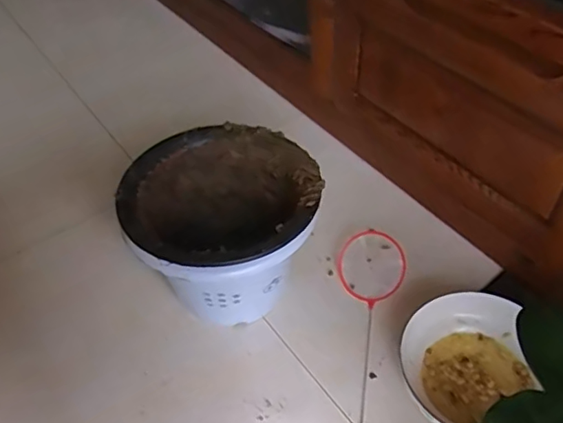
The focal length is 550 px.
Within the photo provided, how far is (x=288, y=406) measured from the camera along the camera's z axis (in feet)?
2.540

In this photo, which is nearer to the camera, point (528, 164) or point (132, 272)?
point (528, 164)

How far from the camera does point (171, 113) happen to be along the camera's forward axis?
4.205 feet

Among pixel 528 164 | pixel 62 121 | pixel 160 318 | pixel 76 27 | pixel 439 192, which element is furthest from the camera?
pixel 76 27

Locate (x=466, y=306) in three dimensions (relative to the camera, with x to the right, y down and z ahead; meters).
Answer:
(0.280, 0.143, 0.821)

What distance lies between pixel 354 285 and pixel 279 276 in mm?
160

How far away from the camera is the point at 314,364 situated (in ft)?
2.680

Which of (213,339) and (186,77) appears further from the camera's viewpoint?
(186,77)

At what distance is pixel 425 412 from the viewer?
2.305 ft

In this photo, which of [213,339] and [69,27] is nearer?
[213,339]

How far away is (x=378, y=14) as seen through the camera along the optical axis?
864 mm

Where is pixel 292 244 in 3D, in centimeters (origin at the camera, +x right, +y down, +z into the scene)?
(1.4, 4.2, 69.6)

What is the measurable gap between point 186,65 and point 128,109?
7.24 inches

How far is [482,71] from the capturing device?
2.489 feet

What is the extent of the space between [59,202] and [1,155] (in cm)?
28.0

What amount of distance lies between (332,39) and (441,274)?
1.529ft

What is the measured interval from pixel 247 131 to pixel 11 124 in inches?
29.23

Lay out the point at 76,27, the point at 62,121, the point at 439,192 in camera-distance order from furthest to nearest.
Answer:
the point at 76,27, the point at 62,121, the point at 439,192

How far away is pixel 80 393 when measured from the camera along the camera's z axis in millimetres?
787

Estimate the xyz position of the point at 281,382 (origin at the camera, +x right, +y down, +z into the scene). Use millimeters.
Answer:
(0, 250, 798)

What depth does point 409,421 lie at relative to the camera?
75.3 cm

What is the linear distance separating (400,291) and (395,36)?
15.87 inches

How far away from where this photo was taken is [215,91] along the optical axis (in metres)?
1.274
